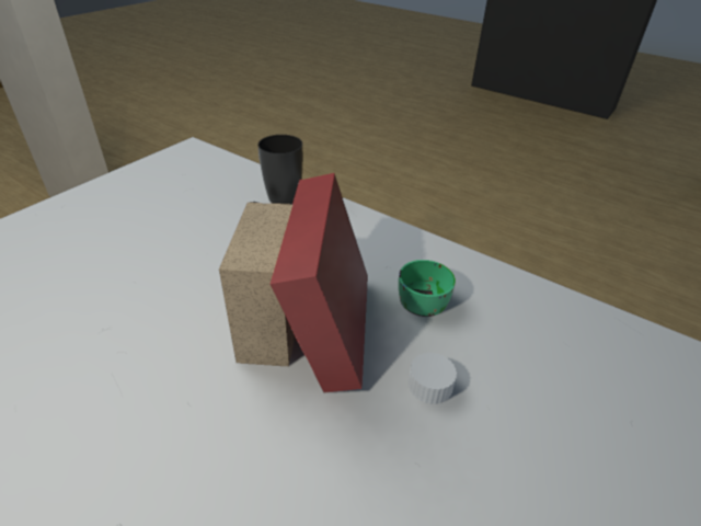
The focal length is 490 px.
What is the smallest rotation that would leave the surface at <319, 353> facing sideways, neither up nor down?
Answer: 0 deg
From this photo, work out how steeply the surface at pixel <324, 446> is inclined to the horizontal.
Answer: 0 deg
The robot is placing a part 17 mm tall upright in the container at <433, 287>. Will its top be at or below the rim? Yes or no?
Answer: yes
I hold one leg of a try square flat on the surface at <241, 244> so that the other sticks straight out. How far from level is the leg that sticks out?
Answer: 90 deg
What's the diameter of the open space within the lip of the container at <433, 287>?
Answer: 53 mm
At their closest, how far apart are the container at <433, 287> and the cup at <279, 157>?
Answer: 203 mm
